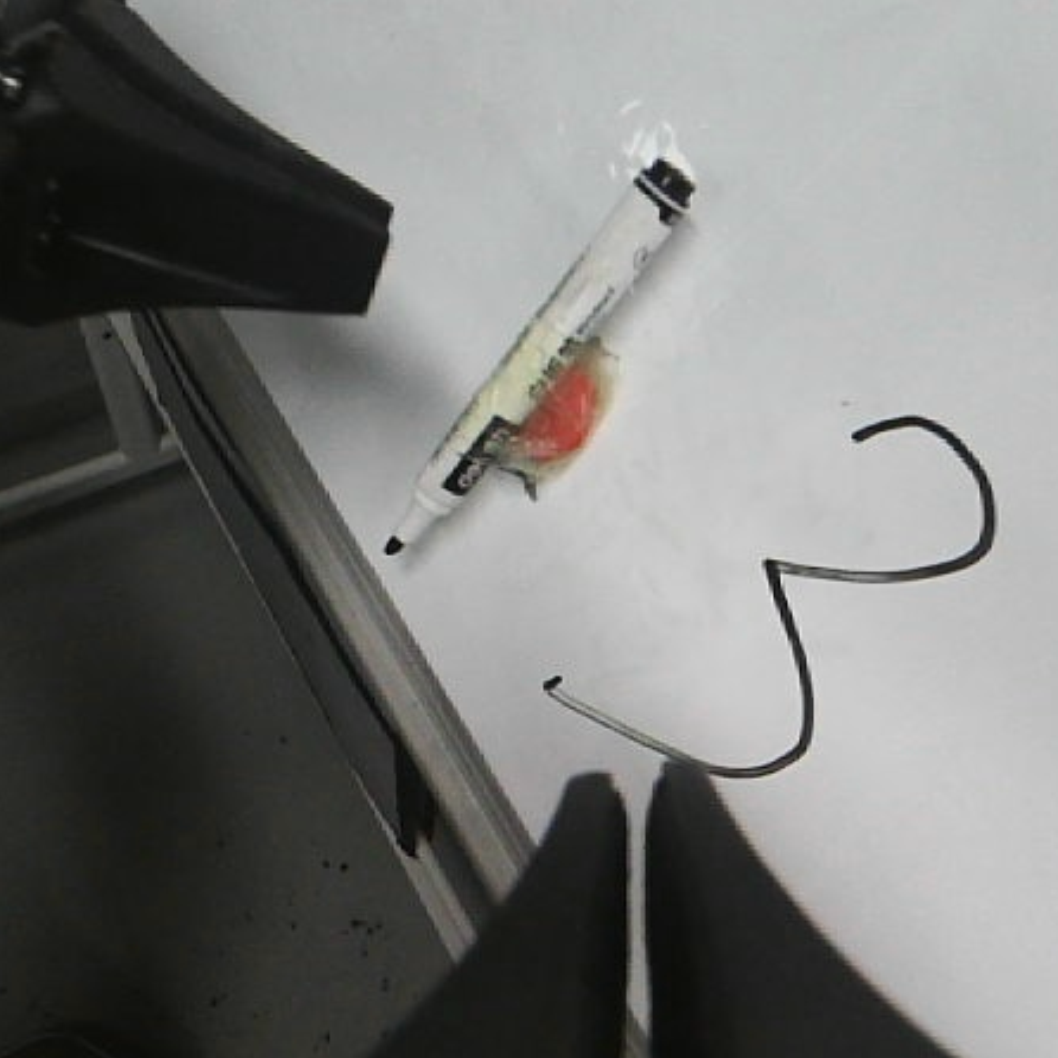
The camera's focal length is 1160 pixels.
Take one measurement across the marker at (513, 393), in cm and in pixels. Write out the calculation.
Physical size ~ 14.4 cm
Opposite edges: (395, 553), (679, 170)
Apparent size = sqrt((679 - 395)**2 + (553 - 170)**2) = 477 px
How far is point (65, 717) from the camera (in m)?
1.25
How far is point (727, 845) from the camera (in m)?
0.10
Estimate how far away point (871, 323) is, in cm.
29.2
